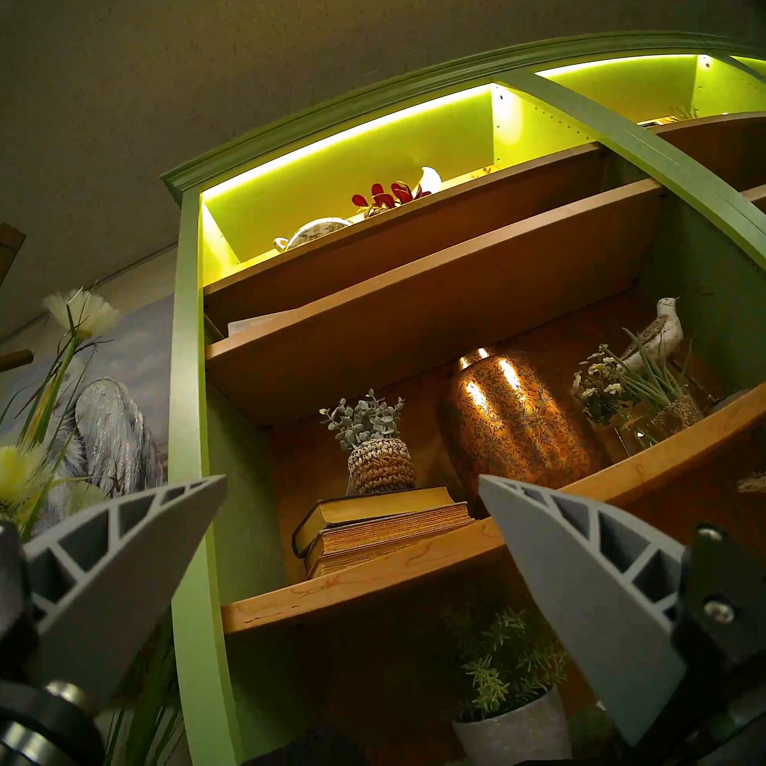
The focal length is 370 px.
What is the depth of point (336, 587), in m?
0.362
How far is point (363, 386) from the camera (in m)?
0.749
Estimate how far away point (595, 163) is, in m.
0.659
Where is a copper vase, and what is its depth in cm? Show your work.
Position in the image: (511, 422)
Opposite edges: (457, 472), (552, 395)
Apparent size = sqrt((552 - 457)^2 + (472 - 395)^2) = 122 px
Physical size ≈ 17.7 cm
Depth = focal length * physical size / apparent size = 370 * 17.7 / 122 = 53.7 cm
